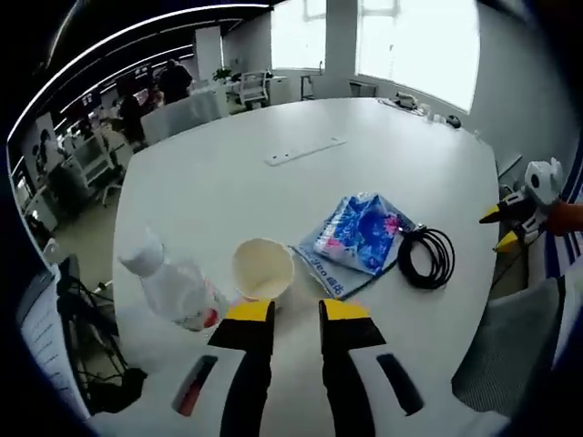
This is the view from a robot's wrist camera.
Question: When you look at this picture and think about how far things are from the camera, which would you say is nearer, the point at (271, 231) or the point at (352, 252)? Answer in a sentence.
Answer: Depth-wise, of the point at (271, 231) and the point at (352, 252), the nearer is the point at (352, 252).

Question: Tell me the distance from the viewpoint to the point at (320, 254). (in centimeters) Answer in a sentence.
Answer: The image puts the point at (320, 254) at a depth of 28.2 centimeters.

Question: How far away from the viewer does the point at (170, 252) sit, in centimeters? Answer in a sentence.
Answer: The range from the camera to the point at (170, 252) is 28.5 centimeters.

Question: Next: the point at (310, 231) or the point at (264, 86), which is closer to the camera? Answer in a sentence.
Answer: Between the point at (310, 231) and the point at (264, 86), the one more in the foreground is the point at (310, 231).

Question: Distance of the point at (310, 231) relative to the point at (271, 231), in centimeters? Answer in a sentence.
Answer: From the point at (271, 231) to the point at (310, 231) it is 6.6 centimeters.

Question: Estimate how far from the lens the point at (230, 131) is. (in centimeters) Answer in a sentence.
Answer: Along the camera's viewing axis, the point at (230, 131) is 67.5 centimeters out.

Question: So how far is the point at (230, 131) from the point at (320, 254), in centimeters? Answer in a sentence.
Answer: The point at (320, 254) lies at a distance from the point at (230, 131) of about 63.1 centimeters.

